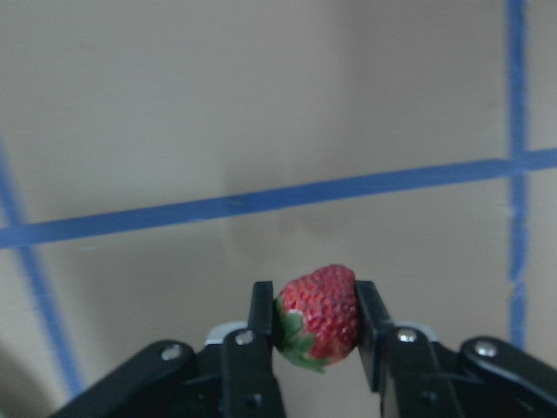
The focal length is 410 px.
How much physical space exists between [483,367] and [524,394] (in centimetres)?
1.0

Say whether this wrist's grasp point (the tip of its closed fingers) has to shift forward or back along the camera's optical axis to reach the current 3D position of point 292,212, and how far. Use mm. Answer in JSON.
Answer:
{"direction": "forward", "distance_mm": 33}

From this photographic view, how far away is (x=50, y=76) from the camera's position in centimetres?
16.7

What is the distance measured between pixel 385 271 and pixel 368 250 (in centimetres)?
1.5

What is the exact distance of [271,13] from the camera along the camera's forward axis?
169 millimetres

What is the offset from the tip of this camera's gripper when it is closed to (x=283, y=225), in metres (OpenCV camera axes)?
(-0.013, -0.030, 0.034)

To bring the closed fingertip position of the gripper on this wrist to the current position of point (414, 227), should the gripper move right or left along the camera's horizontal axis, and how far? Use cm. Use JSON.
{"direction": "right", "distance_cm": 5.2}

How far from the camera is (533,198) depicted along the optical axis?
203 millimetres

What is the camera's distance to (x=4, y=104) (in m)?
0.168

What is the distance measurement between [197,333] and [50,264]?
76mm

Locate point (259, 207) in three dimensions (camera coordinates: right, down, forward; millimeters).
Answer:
(-12, 0, 190)

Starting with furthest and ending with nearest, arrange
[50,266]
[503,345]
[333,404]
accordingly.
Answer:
[333,404]
[50,266]
[503,345]

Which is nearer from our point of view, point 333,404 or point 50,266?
point 50,266

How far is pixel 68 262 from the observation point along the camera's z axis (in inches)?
7.41

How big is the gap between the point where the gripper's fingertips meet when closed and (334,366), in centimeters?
7.6

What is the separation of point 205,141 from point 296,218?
0.055 meters

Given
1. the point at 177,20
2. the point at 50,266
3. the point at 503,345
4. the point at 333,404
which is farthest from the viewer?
the point at 333,404

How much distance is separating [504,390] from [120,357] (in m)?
0.176

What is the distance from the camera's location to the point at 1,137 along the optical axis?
0.561 ft

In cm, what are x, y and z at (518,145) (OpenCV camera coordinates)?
(11.2, -3.0, 19.5)

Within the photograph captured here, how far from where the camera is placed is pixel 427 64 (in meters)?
0.181

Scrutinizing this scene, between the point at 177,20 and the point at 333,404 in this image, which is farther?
the point at 333,404

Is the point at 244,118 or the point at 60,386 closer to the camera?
the point at 244,118

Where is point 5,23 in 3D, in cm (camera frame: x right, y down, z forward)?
(-11.1, -7.3, 16.0)

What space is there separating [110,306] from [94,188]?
5.9cm

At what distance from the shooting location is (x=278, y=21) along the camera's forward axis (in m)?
0.170

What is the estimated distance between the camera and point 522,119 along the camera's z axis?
192mm
